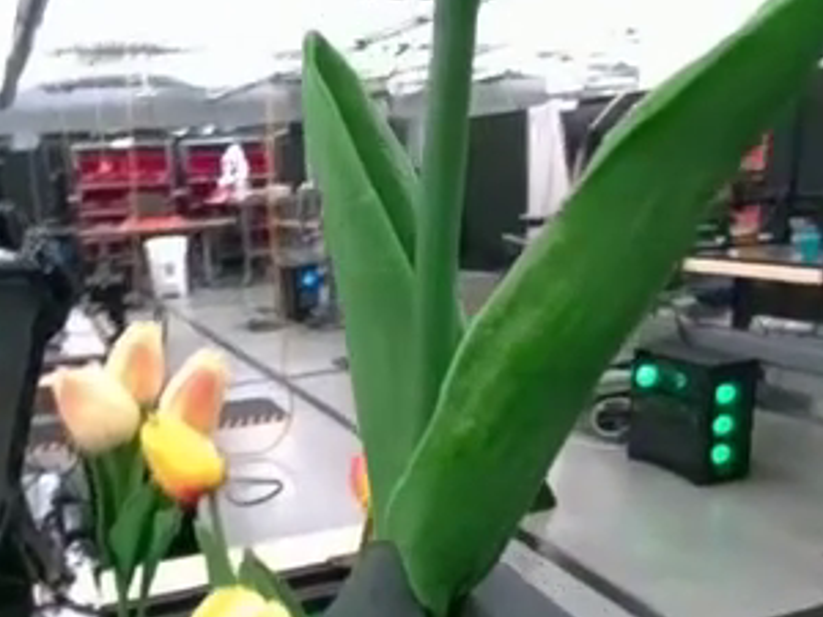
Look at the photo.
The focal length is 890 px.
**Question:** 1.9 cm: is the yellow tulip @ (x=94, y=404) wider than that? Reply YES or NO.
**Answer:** YES

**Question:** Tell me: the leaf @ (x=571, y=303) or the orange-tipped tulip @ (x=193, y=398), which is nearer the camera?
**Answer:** leaf

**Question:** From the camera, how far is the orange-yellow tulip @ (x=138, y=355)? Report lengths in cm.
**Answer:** 46.2

